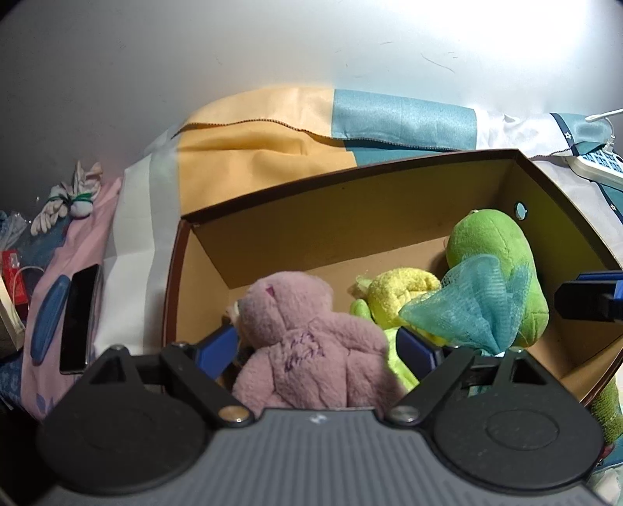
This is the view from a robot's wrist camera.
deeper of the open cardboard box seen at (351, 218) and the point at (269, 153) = point at (269, 153)
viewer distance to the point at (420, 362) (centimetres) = 11
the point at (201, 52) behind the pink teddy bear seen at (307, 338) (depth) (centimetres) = 16
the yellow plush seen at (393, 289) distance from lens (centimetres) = 22
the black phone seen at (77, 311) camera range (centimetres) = 31
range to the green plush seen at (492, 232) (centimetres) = 21
